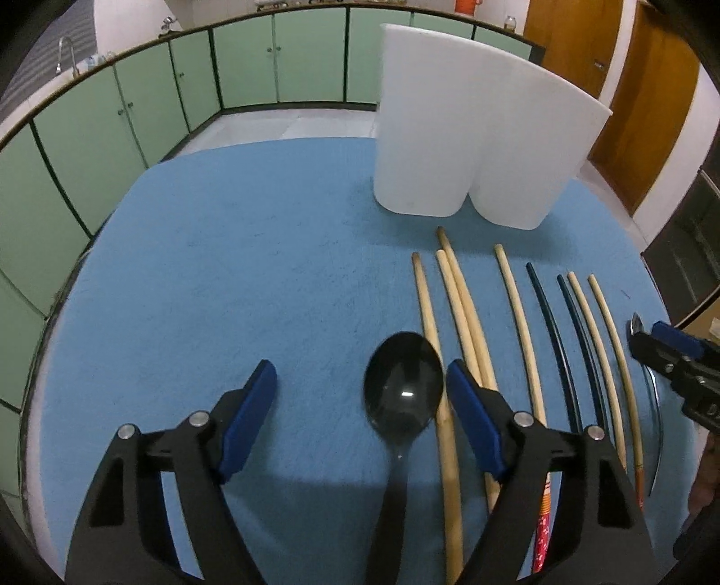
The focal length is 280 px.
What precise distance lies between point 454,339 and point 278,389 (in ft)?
0.285

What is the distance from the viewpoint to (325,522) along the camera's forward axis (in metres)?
0.082

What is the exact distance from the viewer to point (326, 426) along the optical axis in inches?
4.15

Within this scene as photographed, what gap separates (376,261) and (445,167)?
70mm

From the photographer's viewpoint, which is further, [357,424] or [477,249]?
[477,249]

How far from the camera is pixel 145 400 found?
3.96 inches

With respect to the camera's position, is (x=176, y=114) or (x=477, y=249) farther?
(x=176, y=114)

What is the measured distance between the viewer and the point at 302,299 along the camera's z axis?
138 millimetres

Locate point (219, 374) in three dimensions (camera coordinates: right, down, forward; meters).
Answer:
(-0.067, 0.037, 0.114)

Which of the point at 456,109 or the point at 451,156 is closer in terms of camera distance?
the point at 456,109

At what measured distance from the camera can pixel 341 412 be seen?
0.109m

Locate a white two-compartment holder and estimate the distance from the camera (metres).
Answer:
[473, 134], 0.125 metres

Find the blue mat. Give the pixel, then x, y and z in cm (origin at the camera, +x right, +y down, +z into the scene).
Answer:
[234, 251], at (-7.7, -2.6, 15.4)

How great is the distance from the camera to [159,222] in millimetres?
169

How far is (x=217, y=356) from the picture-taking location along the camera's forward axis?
119 mm

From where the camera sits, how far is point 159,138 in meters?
1.034

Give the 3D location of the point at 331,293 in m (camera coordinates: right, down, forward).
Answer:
(-0.015, -0.001, 0.142)

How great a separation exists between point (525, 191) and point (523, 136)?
4.3 cm

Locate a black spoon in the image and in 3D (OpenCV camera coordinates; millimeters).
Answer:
(402, 391), at (16, 37, 101)

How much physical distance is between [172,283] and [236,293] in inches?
1.86
